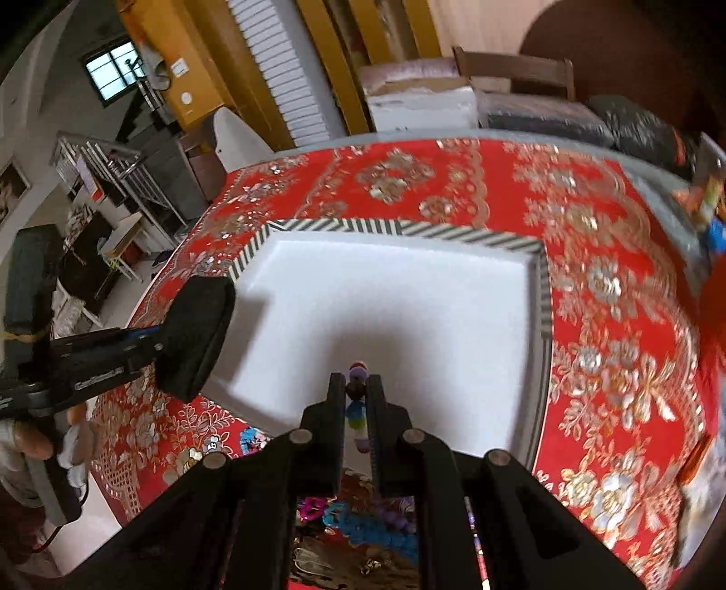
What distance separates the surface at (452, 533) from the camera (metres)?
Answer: 0.043 m
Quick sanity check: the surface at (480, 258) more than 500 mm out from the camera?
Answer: no
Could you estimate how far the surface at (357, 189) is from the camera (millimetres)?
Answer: 398 mm
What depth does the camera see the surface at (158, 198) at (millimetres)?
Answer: 1791 mm
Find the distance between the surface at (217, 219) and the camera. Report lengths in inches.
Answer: 19.6 in
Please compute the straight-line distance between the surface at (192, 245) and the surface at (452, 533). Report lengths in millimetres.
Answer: 570 mm
